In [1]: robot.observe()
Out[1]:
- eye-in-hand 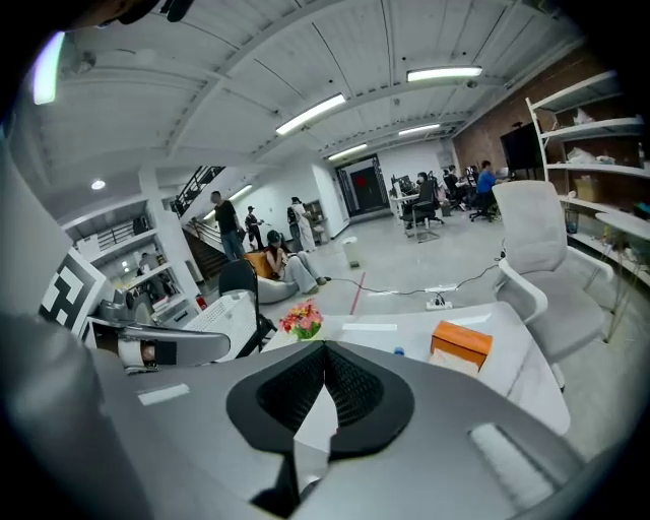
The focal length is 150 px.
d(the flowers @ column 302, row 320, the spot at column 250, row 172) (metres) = 5.15
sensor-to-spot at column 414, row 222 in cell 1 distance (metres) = 2.14
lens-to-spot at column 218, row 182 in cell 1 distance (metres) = 3.73
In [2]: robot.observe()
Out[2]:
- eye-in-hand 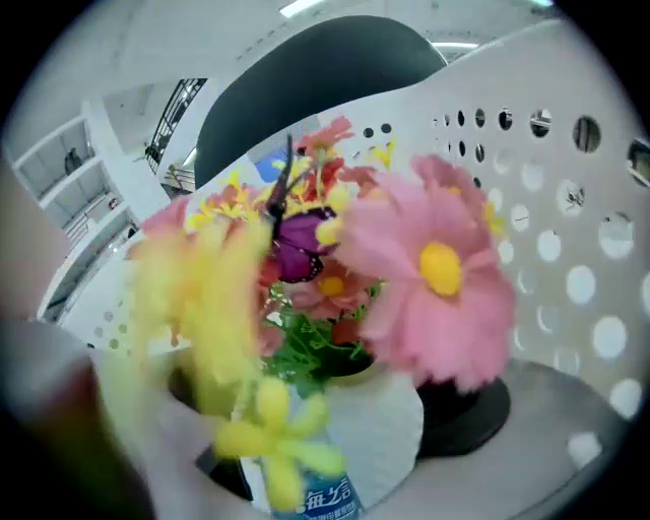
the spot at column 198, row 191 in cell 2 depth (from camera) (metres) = 0.15
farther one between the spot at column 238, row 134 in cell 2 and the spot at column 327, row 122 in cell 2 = spot at column 238, row 134 in cell 2
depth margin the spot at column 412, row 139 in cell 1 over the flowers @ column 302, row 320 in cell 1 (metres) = 3.42
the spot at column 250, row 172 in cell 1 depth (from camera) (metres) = 4.00
